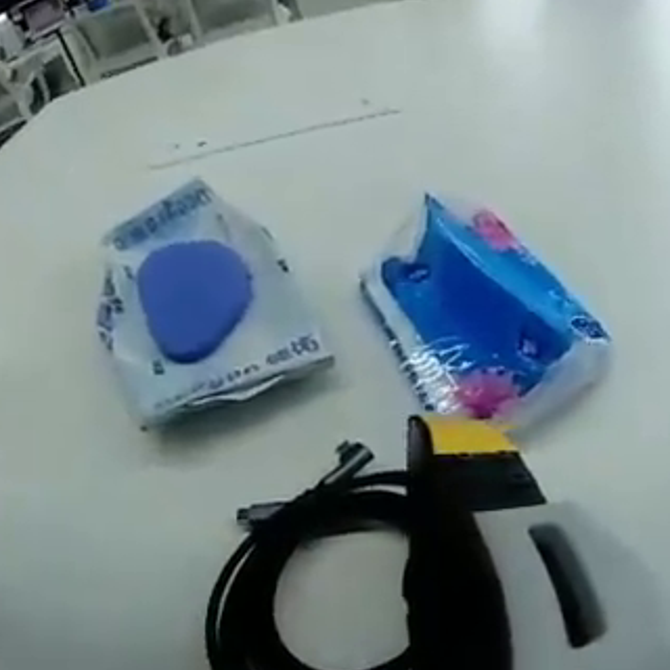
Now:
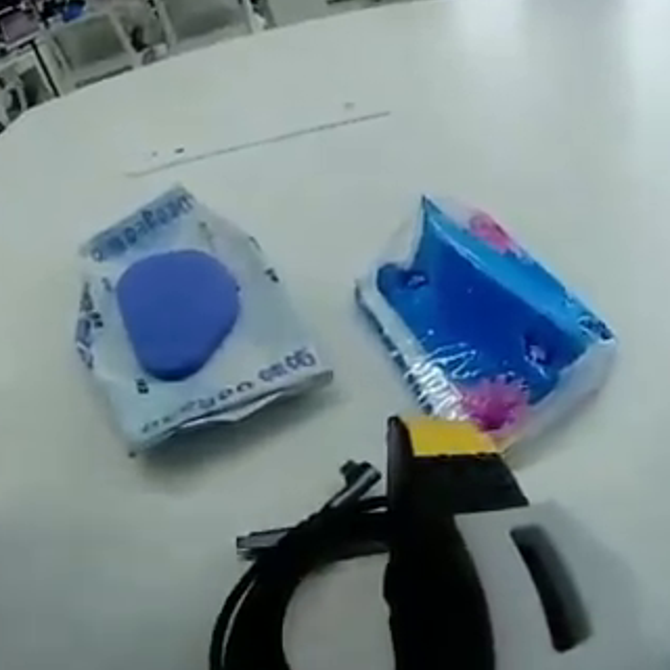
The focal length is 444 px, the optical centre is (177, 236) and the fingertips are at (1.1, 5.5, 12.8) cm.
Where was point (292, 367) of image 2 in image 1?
[296, 352]
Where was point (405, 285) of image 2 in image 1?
[407, 278]
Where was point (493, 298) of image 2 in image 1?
[489, 294]
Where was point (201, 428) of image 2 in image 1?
[209, 406]
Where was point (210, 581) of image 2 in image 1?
[211, 549]
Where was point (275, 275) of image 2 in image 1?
[286, 265]
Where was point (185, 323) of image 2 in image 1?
[199, 309]
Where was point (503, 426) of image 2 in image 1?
[493, 416]
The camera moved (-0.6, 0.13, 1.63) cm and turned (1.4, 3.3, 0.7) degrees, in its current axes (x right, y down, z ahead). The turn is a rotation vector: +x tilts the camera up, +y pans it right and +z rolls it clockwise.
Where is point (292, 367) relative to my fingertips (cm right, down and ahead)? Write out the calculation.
In image 1: (296, 352)
Lens distortion: small
With the camera's turn undone = (296, 352) rotated by (-1.4, -3.3, -0.7) degrees = (271, 361)
Parallax in x = 271 − 292 = -21 px
Pixels from centre = 271 − 177 = 94 px
Depth = (focal length × move right − pixels from centre × move ahead) / parallax = (444 × (-0.6) − 94 × 1.63) / (-21) = (-266.4 − 153.22) / (-21) = -419.62 / (-21) = 20.0 cm
Right of the camera ≈ 5.5 cm
Down from the camera ≈ 6.3 cm
Offset = (right, down, depth) − fingertips = (5.5, 6.3, 20.0) − (1.1, 5.5, 12.8) = (4.4, 0.8, 7.2) cm
If I closed now, would that point be between the fingertips? no
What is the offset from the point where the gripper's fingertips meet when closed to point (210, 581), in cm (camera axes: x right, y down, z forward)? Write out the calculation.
In image 1: (211, 549)
Lens distortion: large, but it mostly cancels out here
With the camera's turn undone = (211, 549) rotated by (-1.4, -3.3, -0.7) degrees = (190, 564)
Parallax in x = 190 − 210 = -20 px
Pixels from centre = 190 − 177 = 13 px
Depth = (focal length × move right − pixels from centre × move ahead) / parallax = (444 × (-0.6) − 13 × 1.63) / (-20) = (-266.4 − 21.19) / (-20) = -287.59 / (-20) = 14.4 cm
Right of the camera ≈ 1.4 cm
Down from the camera ≈ 14.5 cm
Offset = (right, down, depth) − fingertips = (1.4, 14.5, 14.4) − (1.1, 5.5, 12.8) = (0.3, 9.0, 1.6) cm
If I closed now, would that point be between the fingertips? no
